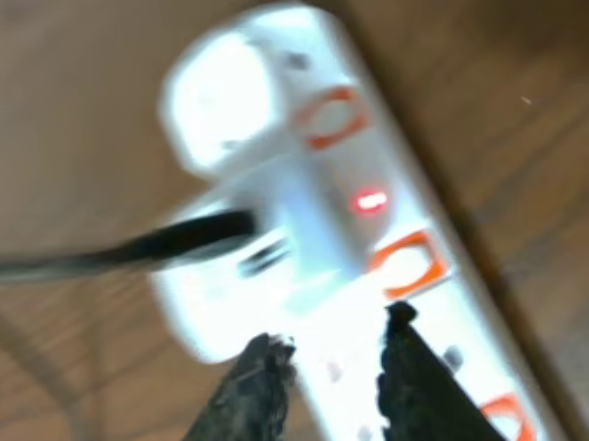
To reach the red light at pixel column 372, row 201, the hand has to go right.
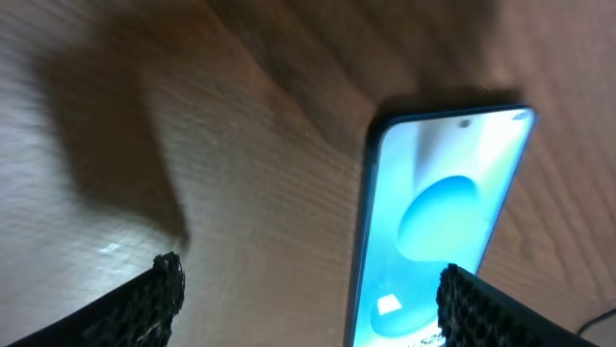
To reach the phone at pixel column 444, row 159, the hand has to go right.
